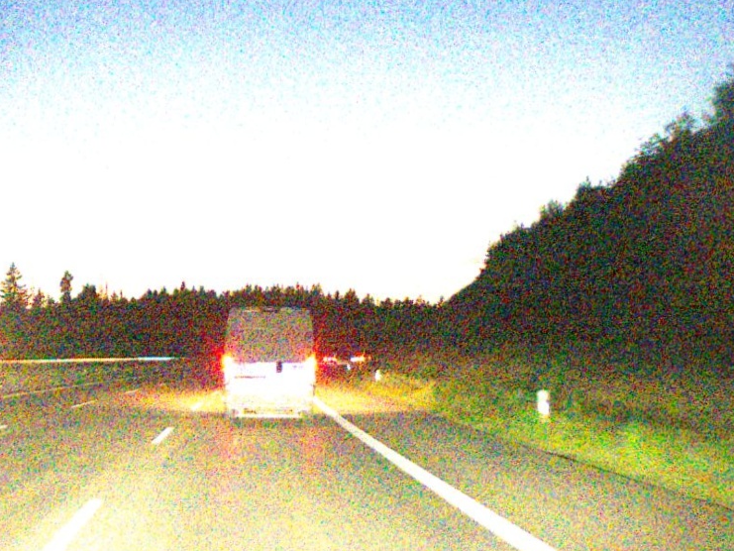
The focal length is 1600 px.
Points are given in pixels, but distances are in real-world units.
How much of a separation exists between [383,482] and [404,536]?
5987 mm

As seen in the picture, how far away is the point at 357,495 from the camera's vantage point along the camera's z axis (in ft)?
58.8

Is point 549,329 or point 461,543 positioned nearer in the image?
point 461,543

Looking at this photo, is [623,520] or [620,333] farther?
[620,333]

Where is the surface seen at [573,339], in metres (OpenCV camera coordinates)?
(6.99, 2.11, 55.37)

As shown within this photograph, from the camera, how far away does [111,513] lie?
50.1 feet

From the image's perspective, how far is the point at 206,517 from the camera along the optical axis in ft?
49.2

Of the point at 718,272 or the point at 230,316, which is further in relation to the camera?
the point at 718,272

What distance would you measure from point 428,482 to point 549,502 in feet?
8.40

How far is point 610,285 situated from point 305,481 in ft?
152

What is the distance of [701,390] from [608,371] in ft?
33.7

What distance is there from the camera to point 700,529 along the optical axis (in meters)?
14.9

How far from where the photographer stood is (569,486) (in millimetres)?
19741

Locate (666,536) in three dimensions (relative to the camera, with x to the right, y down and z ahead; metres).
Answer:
(2.62, 2.19, 14.23)

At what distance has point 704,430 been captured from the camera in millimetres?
24849

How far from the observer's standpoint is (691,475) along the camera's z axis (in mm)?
19663

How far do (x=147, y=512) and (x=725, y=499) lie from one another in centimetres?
665

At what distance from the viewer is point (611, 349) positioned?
46.2m

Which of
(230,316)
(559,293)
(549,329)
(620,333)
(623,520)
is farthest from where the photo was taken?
(559,293)

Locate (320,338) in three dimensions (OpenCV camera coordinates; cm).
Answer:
(-99, 126, 3366)

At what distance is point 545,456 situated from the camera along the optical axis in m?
25.5

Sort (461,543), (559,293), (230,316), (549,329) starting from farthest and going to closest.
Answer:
(559,293), (549,329), (230,316), (461,543)

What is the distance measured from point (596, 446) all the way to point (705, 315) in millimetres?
16132
